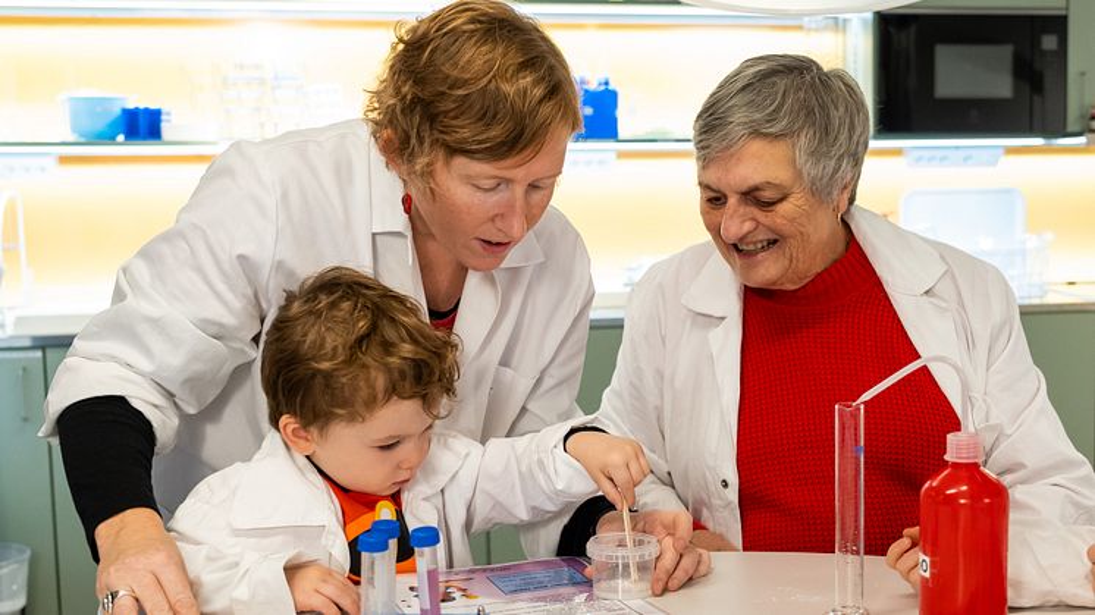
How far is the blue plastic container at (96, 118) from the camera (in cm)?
381.7
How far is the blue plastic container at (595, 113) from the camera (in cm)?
406.2
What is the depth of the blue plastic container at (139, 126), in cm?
384.6
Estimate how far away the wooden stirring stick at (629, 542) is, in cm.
155.8
